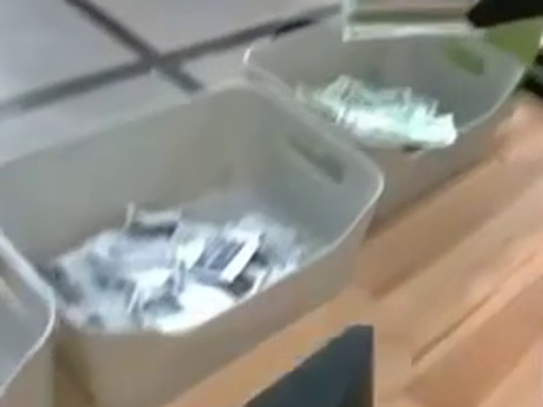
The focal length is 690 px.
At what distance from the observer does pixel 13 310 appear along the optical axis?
0.37m

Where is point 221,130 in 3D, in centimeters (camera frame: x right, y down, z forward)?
(-3.1, -4.9, 48.4)

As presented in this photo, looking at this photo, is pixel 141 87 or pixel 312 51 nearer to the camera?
pixel 312 51

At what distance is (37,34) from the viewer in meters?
2.46

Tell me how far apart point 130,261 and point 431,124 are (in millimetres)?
238

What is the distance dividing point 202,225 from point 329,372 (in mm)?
369

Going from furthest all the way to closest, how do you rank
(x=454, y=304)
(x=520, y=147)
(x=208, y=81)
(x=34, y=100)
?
(x=208, y=81) → (x=34, y=100) → (x=520, y=147) → (x=454, y=304)

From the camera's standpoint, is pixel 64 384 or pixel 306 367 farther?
pixel 64 384

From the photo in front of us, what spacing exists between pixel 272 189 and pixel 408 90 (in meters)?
0.18

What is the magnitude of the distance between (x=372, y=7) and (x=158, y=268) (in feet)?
0.67

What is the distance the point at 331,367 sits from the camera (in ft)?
0.28

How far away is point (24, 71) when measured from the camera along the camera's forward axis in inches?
89.47

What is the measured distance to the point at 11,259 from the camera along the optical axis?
1.102 feet

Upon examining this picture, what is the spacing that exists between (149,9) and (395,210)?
235.3 cm

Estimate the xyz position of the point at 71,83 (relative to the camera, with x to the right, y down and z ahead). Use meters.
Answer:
(-0.590, -0.357, 2.249)

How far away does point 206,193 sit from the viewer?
1.651 feet

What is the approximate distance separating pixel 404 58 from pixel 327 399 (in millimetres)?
574

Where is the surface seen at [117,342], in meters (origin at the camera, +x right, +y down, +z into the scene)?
(-0.067, 0.062, 0.319)

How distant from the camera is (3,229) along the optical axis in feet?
1.34

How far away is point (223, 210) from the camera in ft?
1.61

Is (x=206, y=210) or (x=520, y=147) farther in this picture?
(x=520, y=147)

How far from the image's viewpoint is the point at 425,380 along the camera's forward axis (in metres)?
0.40

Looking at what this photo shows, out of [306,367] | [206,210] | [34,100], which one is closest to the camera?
[306,367]
